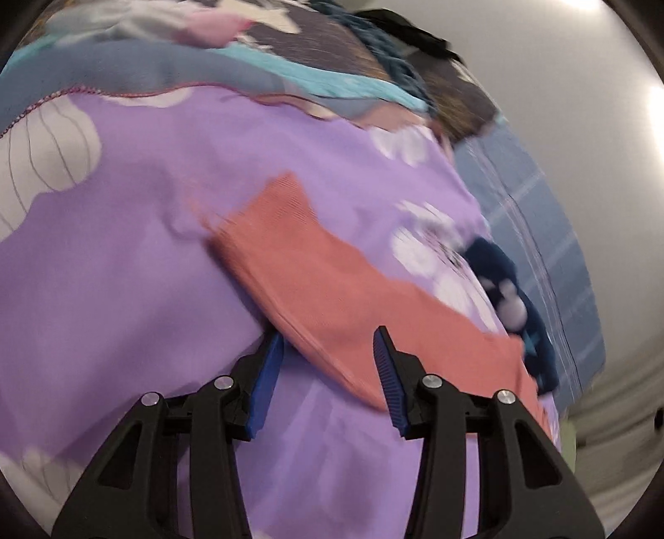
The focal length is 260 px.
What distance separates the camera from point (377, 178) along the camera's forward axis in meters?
0.286

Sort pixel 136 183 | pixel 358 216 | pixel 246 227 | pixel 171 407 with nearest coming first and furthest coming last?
pixel 171 407 → pixel 136 183 → pixel 246 227 → pixel 358 216

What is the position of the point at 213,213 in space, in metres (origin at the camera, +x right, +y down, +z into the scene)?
(-0.058, -0.027, 0.114)

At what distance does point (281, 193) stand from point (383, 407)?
14.5 cm

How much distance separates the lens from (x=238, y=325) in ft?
0.341

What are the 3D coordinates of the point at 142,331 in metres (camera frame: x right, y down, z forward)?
(-0.067, 0.022, 0.071)

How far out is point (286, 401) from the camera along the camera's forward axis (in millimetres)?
107

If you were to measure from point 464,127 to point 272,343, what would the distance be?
1044 mm

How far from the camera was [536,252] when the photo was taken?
754 millimetres

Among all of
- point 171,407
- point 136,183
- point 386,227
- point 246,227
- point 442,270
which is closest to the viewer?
point 171,407

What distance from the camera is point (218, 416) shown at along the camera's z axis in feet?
0.190

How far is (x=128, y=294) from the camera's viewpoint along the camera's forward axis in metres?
0.070

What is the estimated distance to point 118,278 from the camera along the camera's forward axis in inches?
2.73

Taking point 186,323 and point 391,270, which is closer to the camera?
point 186,323

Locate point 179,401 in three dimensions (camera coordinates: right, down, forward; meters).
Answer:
(-0.050, 0.043, 0.065)

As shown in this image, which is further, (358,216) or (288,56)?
(288,56)

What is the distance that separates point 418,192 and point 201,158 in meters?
0.334

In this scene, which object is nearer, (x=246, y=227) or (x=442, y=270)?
(x=246, y=227)

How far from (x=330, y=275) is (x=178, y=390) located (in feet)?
0.335

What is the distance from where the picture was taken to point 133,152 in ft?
0.275

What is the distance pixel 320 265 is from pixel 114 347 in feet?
0.378

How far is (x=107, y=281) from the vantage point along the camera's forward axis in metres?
0.065

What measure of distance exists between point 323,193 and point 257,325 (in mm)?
128
